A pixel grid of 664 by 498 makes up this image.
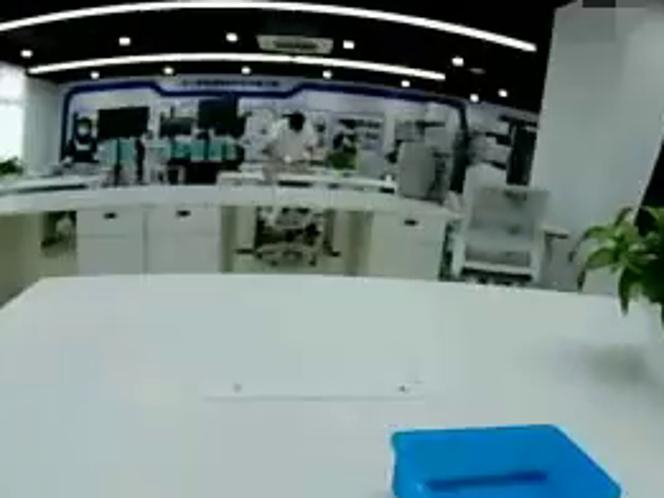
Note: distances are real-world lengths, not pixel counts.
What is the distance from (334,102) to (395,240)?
3282 mm

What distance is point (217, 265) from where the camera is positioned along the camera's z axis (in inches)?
108.65

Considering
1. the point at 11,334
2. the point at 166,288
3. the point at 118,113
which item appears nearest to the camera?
the point at 11,334

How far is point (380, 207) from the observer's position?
9.349ft

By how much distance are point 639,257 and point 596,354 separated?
0.198 m

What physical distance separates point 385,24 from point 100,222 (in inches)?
154.70

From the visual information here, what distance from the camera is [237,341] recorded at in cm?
75.8

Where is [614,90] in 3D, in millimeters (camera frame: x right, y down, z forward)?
(1606, -1052, 2834)

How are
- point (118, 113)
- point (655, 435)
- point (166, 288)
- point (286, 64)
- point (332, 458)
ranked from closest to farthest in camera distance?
point (332, 458)
point (655, 435)
point (166, 288)
point (118, 113)
point (286, 64)

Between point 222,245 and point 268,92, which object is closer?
point 222,245

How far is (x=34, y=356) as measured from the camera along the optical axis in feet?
2.197

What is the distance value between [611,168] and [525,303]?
2.214 meters

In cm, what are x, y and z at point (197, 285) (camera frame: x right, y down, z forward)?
(-26.7, 6.4, 104.7)

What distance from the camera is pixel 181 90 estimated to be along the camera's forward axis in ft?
19.160

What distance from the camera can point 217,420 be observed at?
53.0 cm

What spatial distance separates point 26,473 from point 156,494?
138 millimetres

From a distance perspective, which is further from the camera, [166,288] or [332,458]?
[166,288]

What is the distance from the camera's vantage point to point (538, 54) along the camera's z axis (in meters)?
5.243

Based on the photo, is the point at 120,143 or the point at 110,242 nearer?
the point at 110,242

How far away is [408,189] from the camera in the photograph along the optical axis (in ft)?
11.389

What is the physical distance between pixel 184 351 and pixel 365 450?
1.080 ft

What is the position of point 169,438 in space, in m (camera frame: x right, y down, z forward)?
(-0.164, 0.176, 0.488)

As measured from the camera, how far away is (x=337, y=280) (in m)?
1.145
